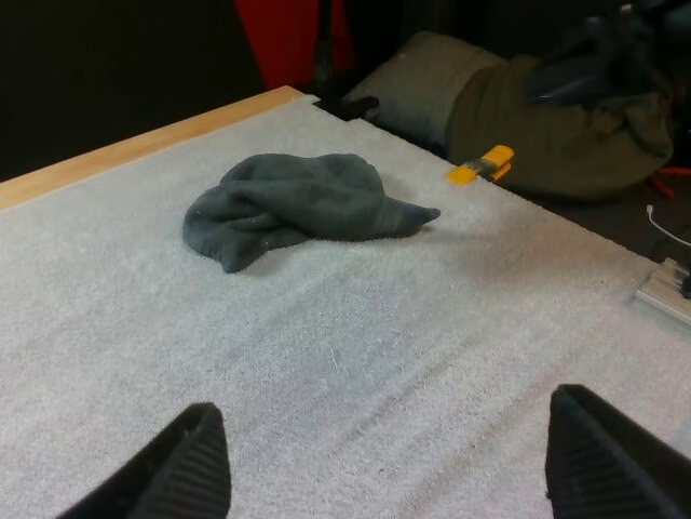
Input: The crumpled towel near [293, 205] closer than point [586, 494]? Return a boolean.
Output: False
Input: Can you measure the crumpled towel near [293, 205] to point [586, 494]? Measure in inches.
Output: 20.4 in.
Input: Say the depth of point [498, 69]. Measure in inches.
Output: 44.8 in.
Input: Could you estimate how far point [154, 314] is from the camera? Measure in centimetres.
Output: 51.4 cm.
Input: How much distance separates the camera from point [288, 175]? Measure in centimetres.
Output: 62.4 cm.
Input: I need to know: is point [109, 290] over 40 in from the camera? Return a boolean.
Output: False
